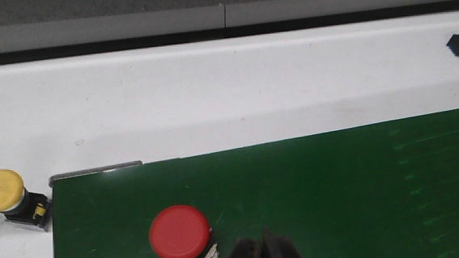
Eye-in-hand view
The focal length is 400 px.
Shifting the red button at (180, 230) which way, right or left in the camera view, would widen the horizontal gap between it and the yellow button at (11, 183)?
Right
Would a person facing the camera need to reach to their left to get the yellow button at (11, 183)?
No
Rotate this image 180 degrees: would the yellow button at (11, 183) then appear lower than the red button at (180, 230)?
Yes
